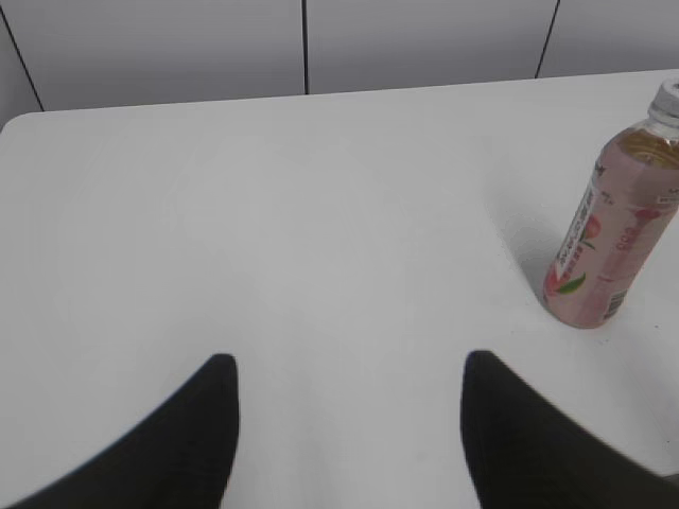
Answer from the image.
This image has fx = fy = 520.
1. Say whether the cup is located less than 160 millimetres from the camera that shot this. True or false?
Not found
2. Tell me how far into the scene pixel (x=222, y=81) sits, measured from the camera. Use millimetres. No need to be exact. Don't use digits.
Eight hundred nine millimetres
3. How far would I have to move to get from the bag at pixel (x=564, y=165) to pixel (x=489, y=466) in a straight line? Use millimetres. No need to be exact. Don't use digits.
Not found
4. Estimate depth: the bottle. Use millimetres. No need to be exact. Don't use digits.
Three hundred eighty-three millimetres
